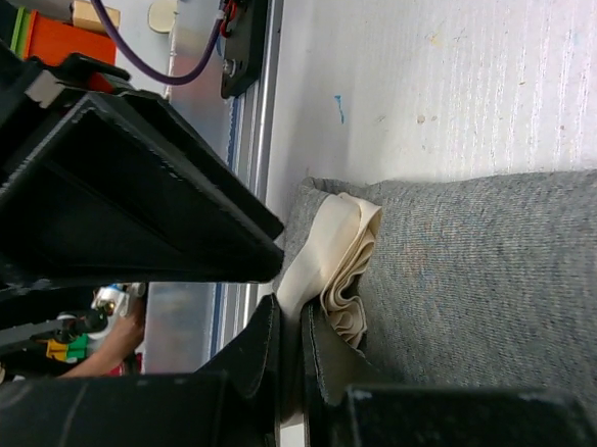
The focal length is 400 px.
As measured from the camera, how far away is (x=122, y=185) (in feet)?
0.407

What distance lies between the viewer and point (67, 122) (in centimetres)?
11.0

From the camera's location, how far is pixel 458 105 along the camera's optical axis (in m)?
0.107

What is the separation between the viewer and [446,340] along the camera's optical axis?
3.46 inches

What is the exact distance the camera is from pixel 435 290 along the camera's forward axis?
91mm

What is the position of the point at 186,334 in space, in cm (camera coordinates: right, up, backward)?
(-11.1, -11.0, -39.6)

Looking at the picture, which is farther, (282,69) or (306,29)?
(282,69)

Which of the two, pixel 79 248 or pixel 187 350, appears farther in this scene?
pixel 187 350

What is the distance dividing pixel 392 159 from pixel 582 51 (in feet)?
0.197

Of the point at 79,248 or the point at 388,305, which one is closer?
the point at 388,305

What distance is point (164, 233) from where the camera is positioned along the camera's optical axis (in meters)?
0.131

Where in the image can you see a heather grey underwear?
[492,263]

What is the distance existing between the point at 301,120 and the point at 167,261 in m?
0.104

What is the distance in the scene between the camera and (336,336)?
10.2cm

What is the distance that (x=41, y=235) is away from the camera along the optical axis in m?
0.127

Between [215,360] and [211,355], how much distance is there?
233 mm

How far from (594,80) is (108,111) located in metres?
0.115

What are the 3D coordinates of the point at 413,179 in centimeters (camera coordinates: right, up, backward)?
(3.4, 1.3, -12.1)

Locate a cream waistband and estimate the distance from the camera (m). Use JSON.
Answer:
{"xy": [342, 243], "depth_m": 0.121}
